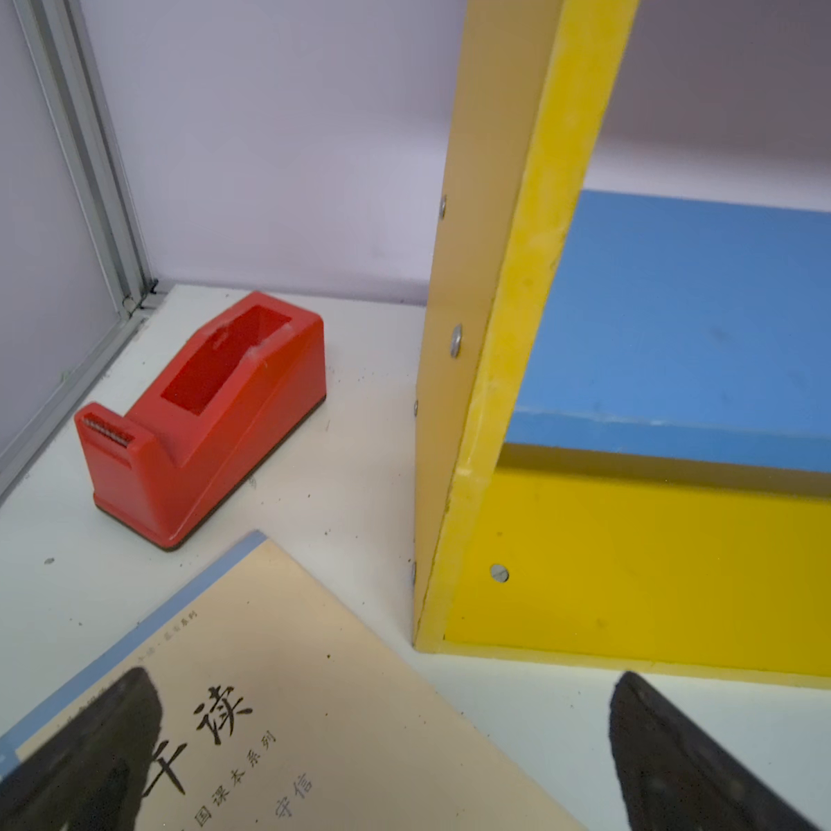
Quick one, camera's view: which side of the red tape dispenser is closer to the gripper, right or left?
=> Right.
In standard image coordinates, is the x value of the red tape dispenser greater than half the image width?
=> No.
